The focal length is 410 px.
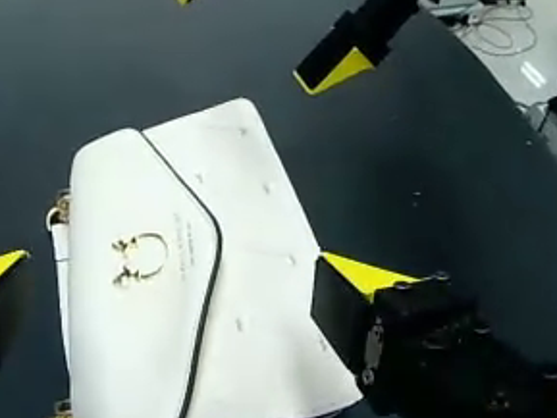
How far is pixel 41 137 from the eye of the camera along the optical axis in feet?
1.068

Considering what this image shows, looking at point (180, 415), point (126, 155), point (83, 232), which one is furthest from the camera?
point (126, 155)

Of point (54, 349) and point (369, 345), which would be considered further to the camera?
point (54, 349)

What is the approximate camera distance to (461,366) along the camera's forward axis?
66 mm

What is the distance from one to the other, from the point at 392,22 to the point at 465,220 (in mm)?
155

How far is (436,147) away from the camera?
1.050ft

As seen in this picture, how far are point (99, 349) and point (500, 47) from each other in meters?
1.991

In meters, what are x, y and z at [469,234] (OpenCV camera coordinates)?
(0.140, 0.024, 0.276)

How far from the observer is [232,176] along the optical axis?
0.778ft

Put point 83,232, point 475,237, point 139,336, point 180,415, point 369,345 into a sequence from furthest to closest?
point 475,237 > point 83,232 > point 139,336 > point 180,415 > point 369,345

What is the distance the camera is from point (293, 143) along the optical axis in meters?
0.323

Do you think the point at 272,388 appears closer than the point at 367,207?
Yes

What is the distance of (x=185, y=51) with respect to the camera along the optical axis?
39.8cm

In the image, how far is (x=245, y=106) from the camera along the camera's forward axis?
268 millimetres

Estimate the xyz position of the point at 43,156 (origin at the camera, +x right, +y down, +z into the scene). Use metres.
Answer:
(-0.204, -0.040, 0.313)

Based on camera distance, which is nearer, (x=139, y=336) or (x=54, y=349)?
(x=139, y=336)

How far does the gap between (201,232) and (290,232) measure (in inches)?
1.81

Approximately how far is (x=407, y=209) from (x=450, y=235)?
0.125 ft

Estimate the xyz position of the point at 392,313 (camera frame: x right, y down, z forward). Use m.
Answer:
(0.024, 0.022, 0.081)

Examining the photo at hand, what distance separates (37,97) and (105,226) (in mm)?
241

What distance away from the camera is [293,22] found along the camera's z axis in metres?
0.425

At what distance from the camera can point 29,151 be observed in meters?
0.316
